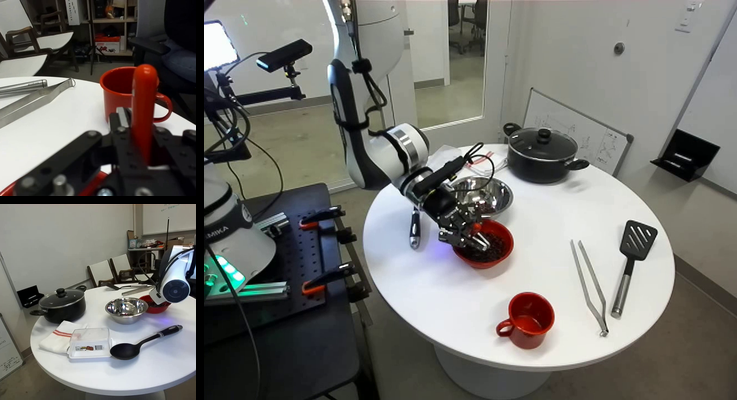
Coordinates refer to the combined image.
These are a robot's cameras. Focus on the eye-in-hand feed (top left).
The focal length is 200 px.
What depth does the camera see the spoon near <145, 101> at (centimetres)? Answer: 11.3
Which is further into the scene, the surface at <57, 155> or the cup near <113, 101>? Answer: cup near <113, 101>
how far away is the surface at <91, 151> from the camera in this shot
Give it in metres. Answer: 0.107
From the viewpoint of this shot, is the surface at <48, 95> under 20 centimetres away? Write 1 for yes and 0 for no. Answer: 0
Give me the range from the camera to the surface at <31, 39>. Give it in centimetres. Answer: 154.3
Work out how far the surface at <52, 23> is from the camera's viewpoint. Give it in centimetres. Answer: 227.4
